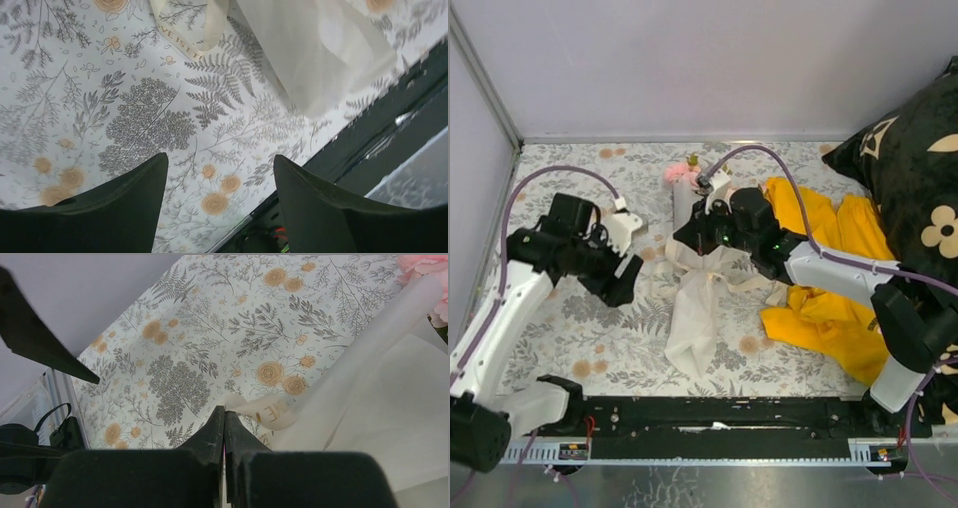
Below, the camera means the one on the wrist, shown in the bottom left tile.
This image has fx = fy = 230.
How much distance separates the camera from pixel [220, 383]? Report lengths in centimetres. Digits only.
36.3
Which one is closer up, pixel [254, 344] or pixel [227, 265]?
pixel [254, 344]
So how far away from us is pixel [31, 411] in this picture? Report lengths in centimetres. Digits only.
54.6
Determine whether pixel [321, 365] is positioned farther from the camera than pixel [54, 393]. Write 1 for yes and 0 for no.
0
